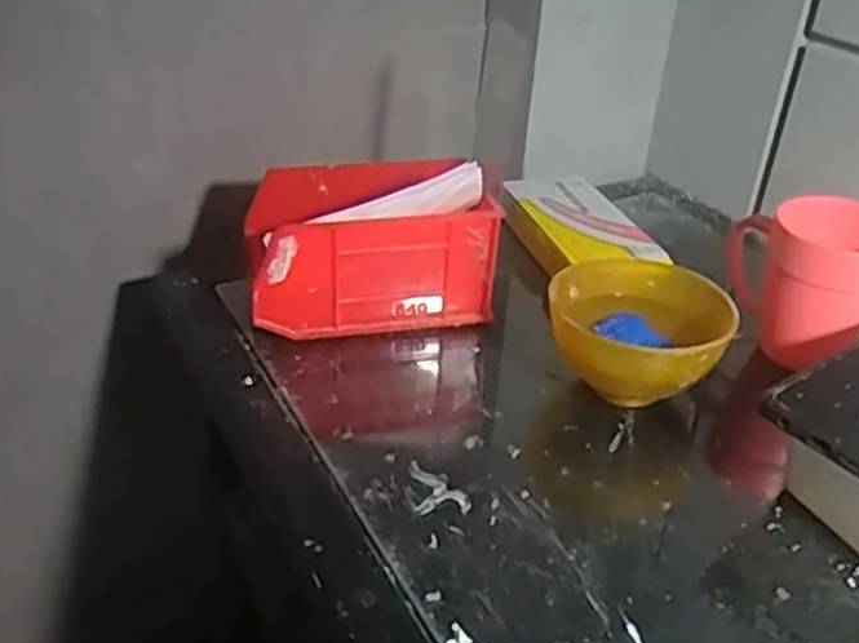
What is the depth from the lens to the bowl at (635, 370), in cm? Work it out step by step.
Edges: (549, 323), (739, 323)
Physical size parallel to the image plane ≈ 12.1 cm
Size in pixels = 739 - 549 = 190 px
Focal length ≈ 860 px
Depth = focal length · physical size / size in pixels = 860 · 12.1 / 190 = 54.8 cm
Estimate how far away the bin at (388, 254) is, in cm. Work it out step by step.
Edges: (245, 249), (498, 249)
Physical size parallel to the image plane ≈ 17.7 cm
Size in pixels = 498 - 245 = 253 px
Depth = focal length · physical size / size in pixels = 860 · 17.7 / 253 = 60.2 cm
